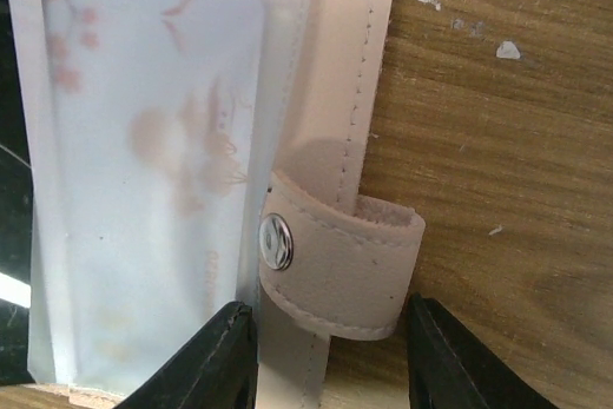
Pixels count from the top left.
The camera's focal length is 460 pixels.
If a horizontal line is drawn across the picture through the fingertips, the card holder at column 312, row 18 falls above it.
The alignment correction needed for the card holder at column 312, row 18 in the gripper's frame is 0.3 cm left and 5.9 cm up.
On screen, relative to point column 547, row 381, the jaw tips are higher.
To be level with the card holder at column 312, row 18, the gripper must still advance 1.5 cm.
